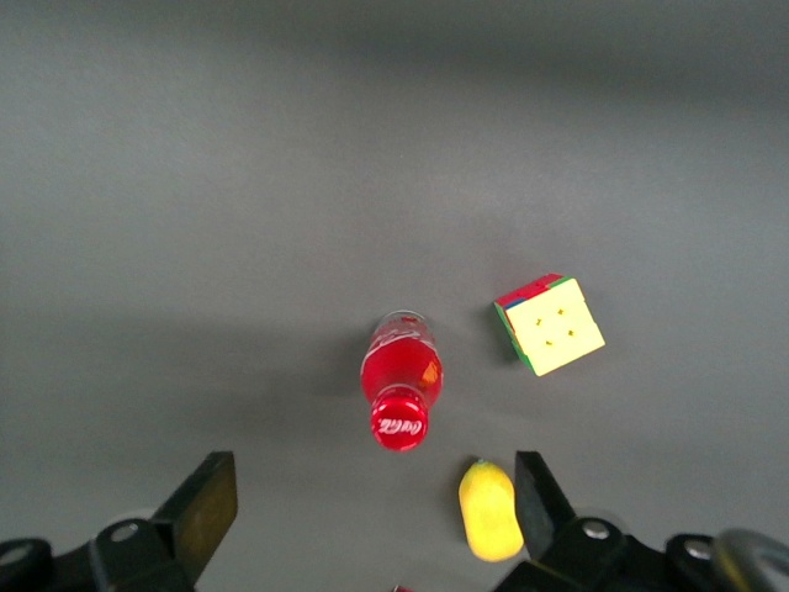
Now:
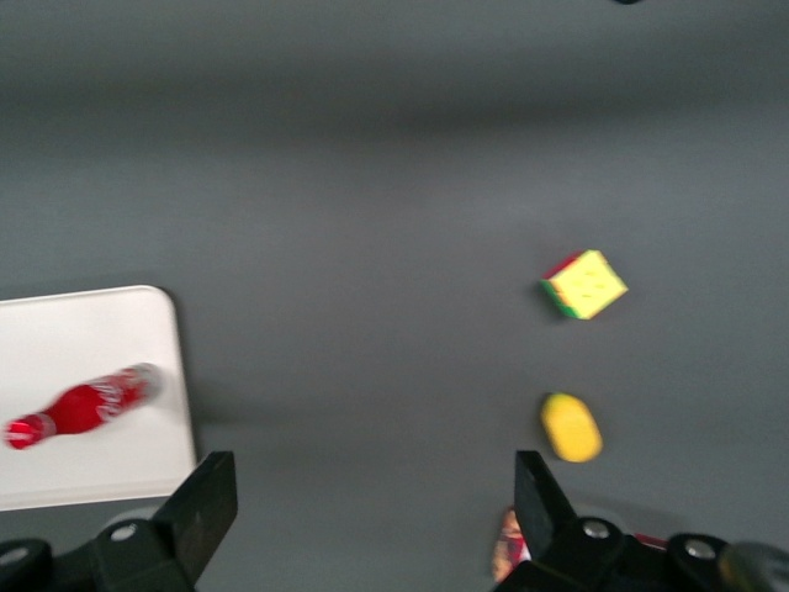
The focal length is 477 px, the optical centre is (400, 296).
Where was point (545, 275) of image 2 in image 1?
[502, 300]
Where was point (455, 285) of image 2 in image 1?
[374, 288]
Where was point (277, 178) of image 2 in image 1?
[147, 83]
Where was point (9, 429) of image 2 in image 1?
out of view
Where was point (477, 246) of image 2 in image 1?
[415, 239]
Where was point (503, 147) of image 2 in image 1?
[479, 106]
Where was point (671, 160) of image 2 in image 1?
[706, 175]
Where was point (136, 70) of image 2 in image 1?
out of view
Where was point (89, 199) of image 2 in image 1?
out of view
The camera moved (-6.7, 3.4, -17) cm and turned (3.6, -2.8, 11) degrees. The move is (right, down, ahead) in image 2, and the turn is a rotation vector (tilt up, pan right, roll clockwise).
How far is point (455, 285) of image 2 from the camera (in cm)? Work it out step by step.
Match in image 1: (374, 288)
Lens distortion: small
Without the rotation = (374, 288) rotated by (-3.6, 2.8, -11) degrees = (399, 321)
Parallax in x = 399 - 455 = -56 px
Pixels from centre = 399 - 400 = -1 px
Depth = (focal length * move right - pixels from centre * move ahead) / parallax = (477 * (-6.7) - (-1) * (-17)) / (-56) = (-3195.9 - 17) / (-56) = -3212.9 / (-56) = 57.4 cm
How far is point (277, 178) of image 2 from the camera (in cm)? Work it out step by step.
Match in image 1: (147, 83)
Lens distortion: small
Without the rotation = (147, 83) rotated by (-3.6, 2.8, -11) degrees = (150, 170)
Parallax in x = 150 - 277 = -127 px
Pixels from centre = 150 - 400 = -250 px
Depth = (focal length * move right - pixels from centre * move ahead) / parallax = (477 * (-6.7) - (-250) * (-17)) / (-127) = (-3195.9 - 4250) / (-127) = -7445.9 / (-127) = 58.6 cm
